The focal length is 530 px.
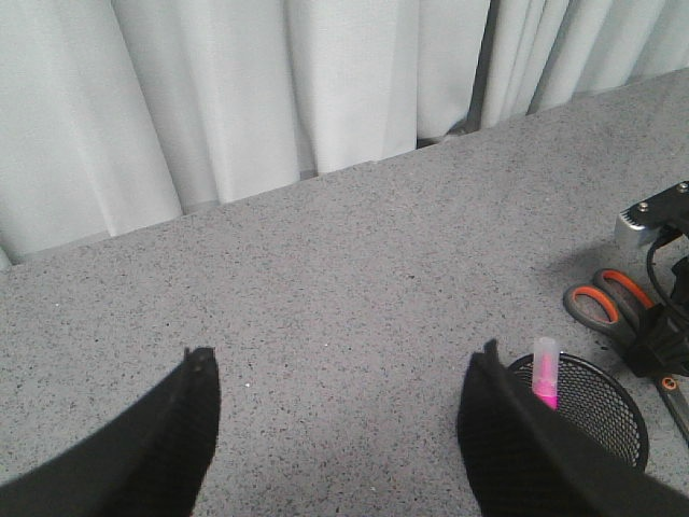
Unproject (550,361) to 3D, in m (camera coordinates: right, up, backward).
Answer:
(0.128, -0.077, -0.332)

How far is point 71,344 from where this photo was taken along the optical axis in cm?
43.6

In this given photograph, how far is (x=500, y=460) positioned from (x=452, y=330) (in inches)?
15.19

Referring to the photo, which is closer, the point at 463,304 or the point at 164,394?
the point at 164,394

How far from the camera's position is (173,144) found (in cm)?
50.3

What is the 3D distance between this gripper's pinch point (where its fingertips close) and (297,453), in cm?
30.1

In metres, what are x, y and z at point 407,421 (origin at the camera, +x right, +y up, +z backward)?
(0.048, -0.142, -0.410)

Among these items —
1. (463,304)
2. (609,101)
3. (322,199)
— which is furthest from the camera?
(609,101)

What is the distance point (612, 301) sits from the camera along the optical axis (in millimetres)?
492

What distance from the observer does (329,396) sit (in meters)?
0.420

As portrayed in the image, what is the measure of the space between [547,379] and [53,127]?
40.2cm

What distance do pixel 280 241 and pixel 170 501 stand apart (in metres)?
0.448

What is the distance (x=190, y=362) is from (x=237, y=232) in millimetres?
437

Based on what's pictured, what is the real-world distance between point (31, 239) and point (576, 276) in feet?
1.709

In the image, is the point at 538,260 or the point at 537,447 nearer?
the point at 537,447

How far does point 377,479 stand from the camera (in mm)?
380

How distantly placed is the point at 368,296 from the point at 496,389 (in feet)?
1.293

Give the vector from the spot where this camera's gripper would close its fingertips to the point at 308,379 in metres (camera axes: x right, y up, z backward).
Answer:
(-0.029, -0.082, -0.312)

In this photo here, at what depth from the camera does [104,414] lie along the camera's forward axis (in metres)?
0.400

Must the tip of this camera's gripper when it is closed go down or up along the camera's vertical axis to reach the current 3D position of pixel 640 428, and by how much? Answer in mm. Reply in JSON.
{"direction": "down", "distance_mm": 81}

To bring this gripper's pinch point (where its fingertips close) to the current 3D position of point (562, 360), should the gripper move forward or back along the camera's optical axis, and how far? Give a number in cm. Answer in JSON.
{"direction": "forward", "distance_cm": 23.0}

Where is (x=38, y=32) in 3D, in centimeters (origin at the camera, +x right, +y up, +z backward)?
(-20.0, 13.3, -35.0)

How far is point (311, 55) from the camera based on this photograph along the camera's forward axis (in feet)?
1.641

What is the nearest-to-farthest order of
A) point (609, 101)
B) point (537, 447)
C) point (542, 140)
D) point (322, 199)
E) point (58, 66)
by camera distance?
point (537, 447) < point (58, 66) < point (322, 199) < point (542, 140) < point (609, 101)

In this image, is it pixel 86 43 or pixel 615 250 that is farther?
pixel 615 250

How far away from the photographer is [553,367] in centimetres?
33.2

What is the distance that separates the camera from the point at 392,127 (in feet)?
1.950
